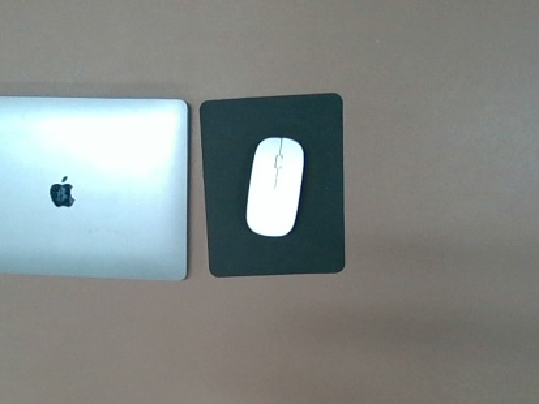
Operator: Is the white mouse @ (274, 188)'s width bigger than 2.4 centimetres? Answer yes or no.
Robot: Yes.
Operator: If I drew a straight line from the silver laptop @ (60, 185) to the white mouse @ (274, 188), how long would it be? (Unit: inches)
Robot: 10.0
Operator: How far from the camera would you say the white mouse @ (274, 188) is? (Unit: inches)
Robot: 22.9
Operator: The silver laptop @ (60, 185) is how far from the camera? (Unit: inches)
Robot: 23.7
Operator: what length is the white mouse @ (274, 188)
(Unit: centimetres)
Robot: 11.5
